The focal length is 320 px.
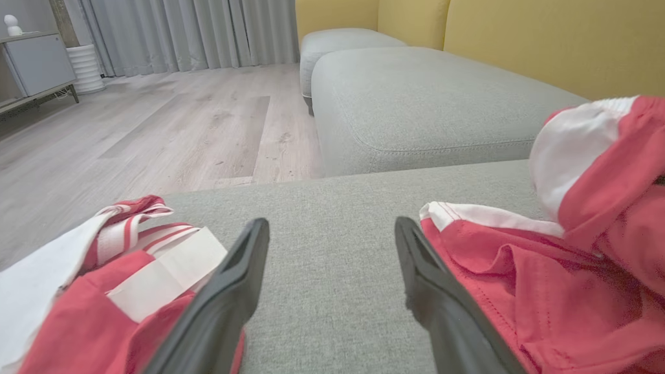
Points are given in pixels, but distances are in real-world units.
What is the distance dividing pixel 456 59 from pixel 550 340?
1.105 metres

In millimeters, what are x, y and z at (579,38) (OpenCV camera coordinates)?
(590, -355, 748)

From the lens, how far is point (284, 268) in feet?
0.731

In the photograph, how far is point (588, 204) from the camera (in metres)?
0.153

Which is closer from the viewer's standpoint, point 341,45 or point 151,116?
point 341,45

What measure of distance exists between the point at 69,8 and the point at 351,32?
2616mm

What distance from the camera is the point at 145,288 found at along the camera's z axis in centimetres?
17.0

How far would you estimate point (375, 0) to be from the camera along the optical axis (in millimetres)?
2472

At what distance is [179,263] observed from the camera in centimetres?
18.7

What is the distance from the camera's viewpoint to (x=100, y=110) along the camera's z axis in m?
2.151

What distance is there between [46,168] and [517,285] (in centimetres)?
180.7

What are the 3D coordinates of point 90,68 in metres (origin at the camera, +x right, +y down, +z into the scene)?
(-1.996, -0.981, 2.575)

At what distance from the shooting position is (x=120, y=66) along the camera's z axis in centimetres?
324.9

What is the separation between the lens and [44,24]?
2.427 m

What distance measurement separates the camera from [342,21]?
2600mm

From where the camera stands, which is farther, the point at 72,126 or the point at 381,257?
the point at 72,126

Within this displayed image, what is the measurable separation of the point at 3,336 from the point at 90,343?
0.137ft

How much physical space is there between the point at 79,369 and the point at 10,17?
9.846 ft

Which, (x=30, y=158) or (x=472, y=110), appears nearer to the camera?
(x=472, y=110)

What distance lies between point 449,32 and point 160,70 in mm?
3048

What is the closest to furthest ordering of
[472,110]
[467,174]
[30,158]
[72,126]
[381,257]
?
[381,257] → [467,174] → [472,110] → [30,158] → [72,126]

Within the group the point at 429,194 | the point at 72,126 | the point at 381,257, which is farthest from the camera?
the point at 72,126

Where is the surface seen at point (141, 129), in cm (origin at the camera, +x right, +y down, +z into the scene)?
(-105.3, -32.1, 173.9)
